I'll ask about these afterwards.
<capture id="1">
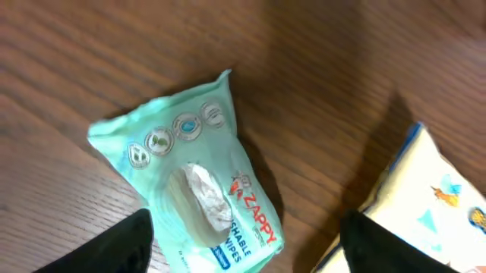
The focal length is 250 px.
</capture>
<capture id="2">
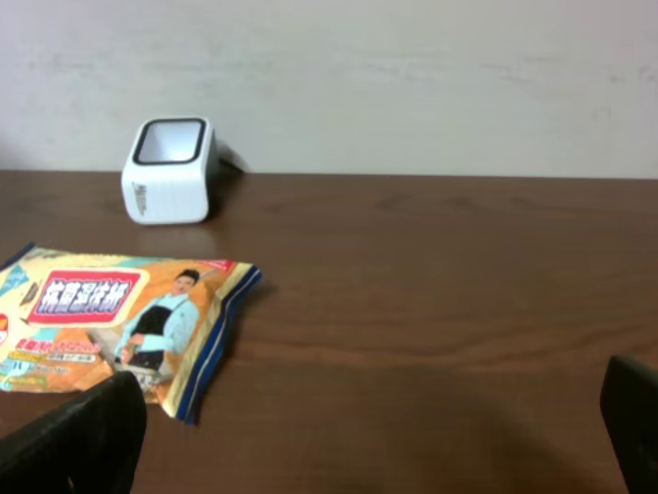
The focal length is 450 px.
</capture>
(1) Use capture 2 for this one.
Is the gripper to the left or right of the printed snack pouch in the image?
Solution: Right.
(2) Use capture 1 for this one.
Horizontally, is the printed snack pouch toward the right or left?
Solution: Right.
